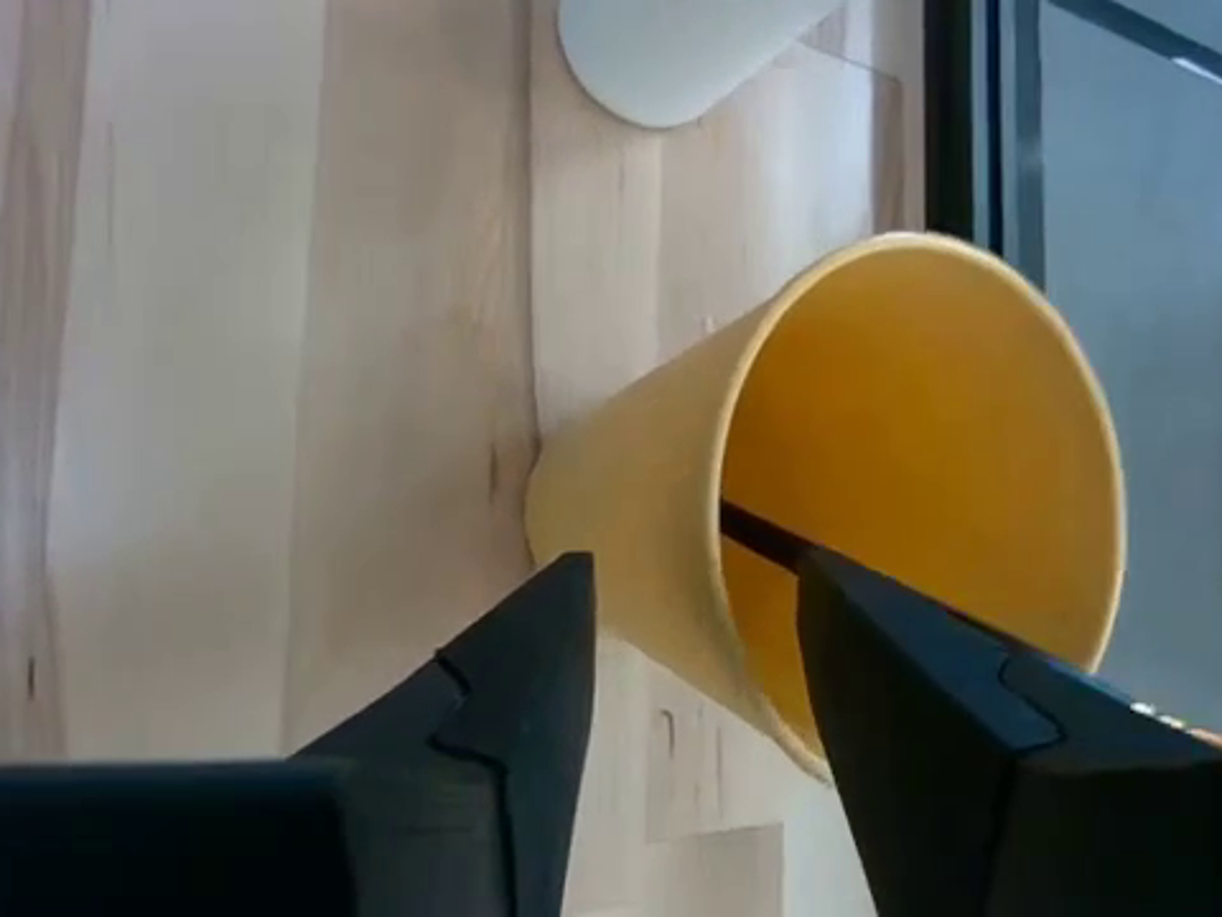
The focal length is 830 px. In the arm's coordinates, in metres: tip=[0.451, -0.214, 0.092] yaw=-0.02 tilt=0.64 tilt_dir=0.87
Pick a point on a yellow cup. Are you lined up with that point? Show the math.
Yellow cup: at (849, 485)
Where the gripper would land if lowered vertically: (702, 591)
Gap right in the image ≈ 0.057 m
Gap up in the image ≈ 0.019 m
Image right, in the arm's axes = (cos(yaw), sin(yaw)) = (cos(-0.02), sin(-0.02)) = (1.000, -0.020)
Image up, in the arm's axes = (-sin(yaw), cos(yaw)) = (0.020, 1.000)
Move = gap right · image right + gap up · image up = 0.057 · (1.000, -0.020) + 0.019 · (0.020, 1.000) = (0.057, 0.018) m
Target = tip + move = (0.451, -0.214) + (0.057, 0.018) = (0.508, -0.196) m
Length of the move = √(0.057² + 0.018²) = 0.060 m
Lined up (within 0.02 m)? 0.060 ≥ 0.02, so no
